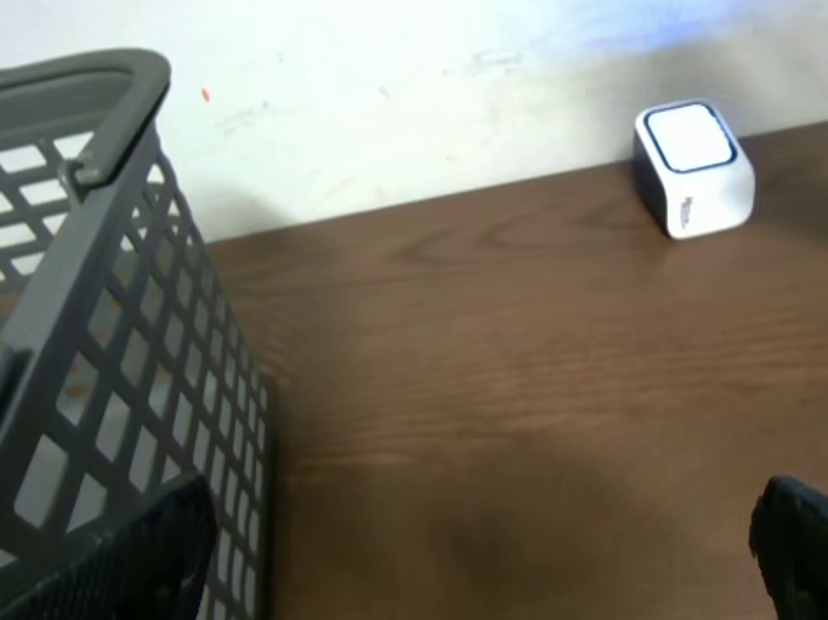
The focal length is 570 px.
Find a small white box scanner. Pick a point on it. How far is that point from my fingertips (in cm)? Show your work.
Where the fingertips would meet: at (472, 507), depth ≈ 9.5 cm
Small white box scanner: at (692, 169), depth ≈ 53.2 cm
Ahead = object depth - fingertip depth = 53.2 - 9.5 = 43.7 cm
Right of the fingertips ≈ 20.3 cm
Down from the fingertips ≈ -16.3 cm
Distance = √(ahead² + right² + down²) = √(43.7² + 20.3² + (-16.3)²) = 50.9 cm
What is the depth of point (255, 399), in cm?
39.8
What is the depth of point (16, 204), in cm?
35.7
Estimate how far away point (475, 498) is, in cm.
39.5
